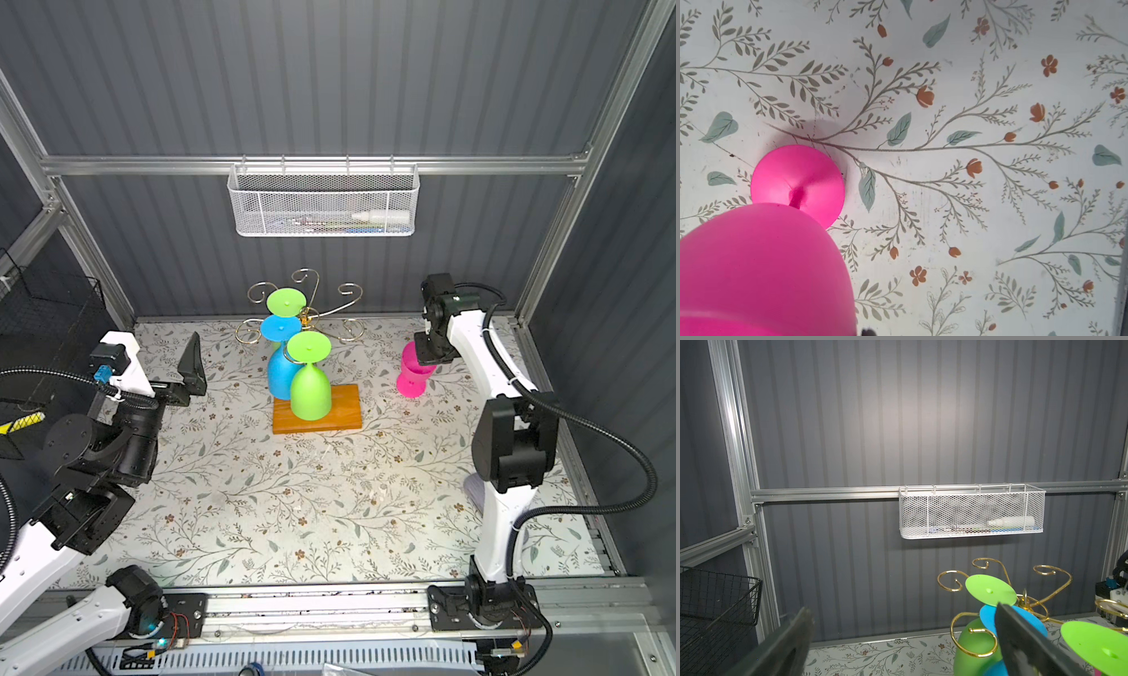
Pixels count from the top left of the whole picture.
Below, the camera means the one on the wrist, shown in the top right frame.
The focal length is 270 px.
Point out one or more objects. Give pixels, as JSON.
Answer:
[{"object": "pink wine glass", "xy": [737, 290]}]

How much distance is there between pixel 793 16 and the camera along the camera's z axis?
0.22 metres

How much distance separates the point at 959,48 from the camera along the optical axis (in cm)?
25.5

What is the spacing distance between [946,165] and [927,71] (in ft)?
0.26

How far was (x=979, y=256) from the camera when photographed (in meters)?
0.27

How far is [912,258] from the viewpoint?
0.25 m

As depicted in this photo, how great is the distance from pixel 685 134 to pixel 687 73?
4.5 cm

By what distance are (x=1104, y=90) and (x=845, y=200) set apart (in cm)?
25.9

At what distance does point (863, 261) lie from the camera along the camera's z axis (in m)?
0.24

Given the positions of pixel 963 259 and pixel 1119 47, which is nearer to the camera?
pixel 963 259

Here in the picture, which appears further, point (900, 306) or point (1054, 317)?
point (1054, 317)

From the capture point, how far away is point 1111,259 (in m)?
0.30

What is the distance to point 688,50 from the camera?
19.5cm

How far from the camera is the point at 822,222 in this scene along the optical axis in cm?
20.9

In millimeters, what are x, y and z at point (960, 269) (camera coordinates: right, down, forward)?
(51, 90, 261)

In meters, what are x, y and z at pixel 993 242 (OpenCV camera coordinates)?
(0.081, 0.067, 0.269)

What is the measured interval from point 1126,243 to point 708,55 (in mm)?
417

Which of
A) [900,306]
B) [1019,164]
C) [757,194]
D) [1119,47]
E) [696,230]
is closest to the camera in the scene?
[696,230]
